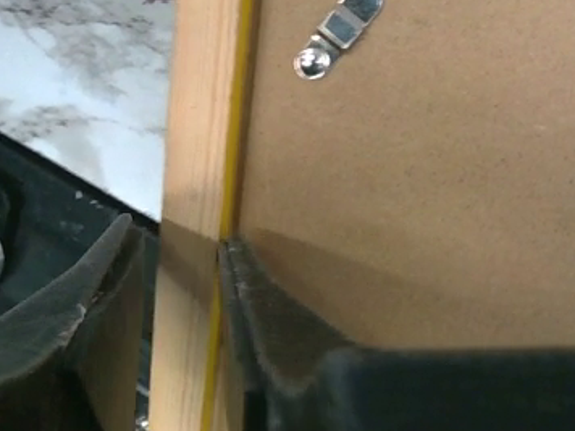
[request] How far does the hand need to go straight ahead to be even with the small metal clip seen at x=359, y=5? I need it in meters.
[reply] 0.040
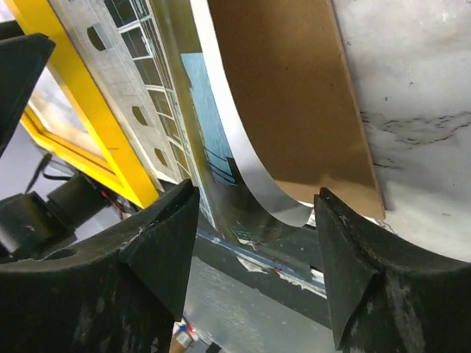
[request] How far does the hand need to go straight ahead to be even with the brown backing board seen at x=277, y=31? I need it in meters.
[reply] 0.038
